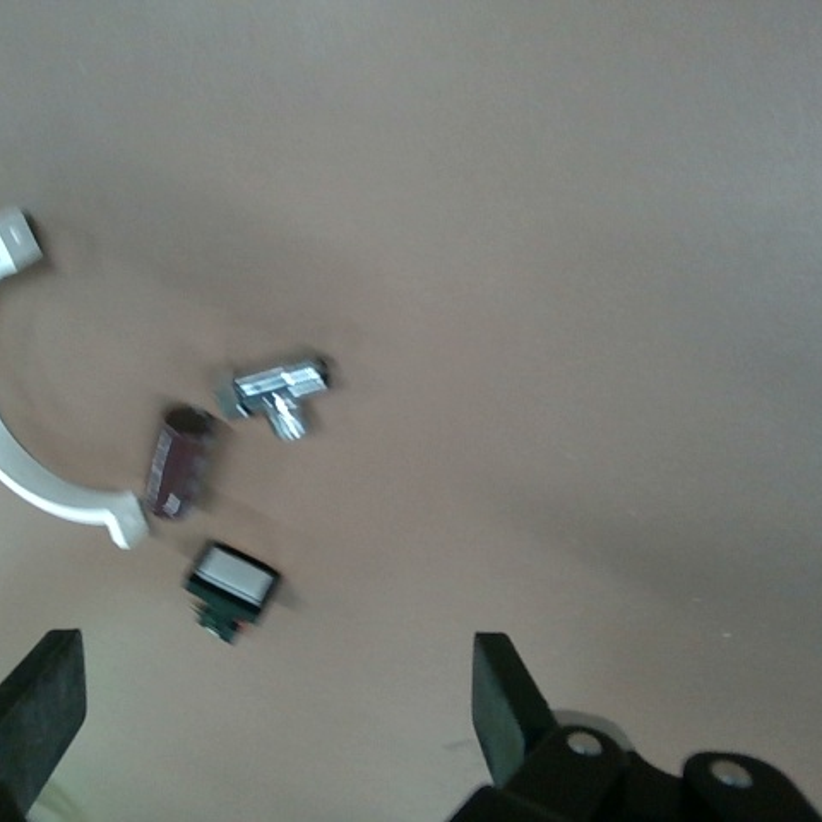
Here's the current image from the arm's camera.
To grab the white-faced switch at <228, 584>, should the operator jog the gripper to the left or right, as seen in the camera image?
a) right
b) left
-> b
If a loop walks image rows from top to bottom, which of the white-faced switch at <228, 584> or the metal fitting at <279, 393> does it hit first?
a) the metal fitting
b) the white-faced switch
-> a
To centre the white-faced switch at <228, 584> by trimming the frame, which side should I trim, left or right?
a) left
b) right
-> b
